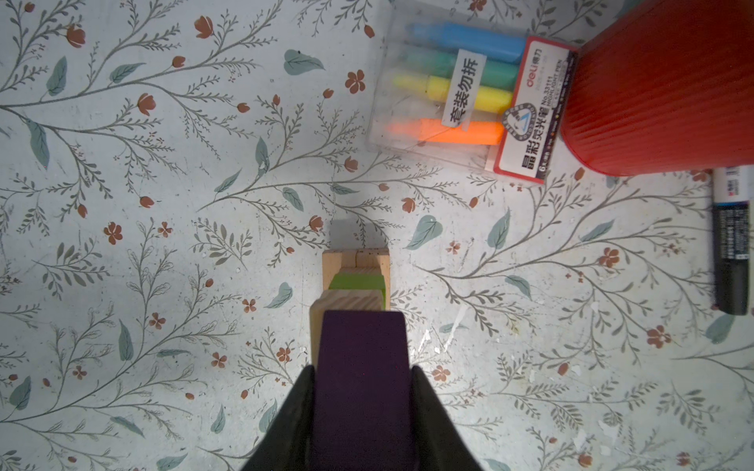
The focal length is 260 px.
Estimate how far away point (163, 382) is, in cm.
23.4
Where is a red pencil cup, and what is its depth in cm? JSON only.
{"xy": [661, 105], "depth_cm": 13.9}
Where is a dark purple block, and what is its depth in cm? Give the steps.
Pixel: (352, 378)
Edges: (313, 390), (409, 390)
Size in the image = 409 - 313 = 96 px
Real size ≈ 2.9 cm
Distance from the camera = focal length · real size / size in the image = 260 · 2.9 / 96 = 7.9 cm
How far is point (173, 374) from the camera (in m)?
0.23
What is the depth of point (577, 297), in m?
0.22
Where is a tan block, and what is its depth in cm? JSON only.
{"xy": [333, 298], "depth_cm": 11.3}
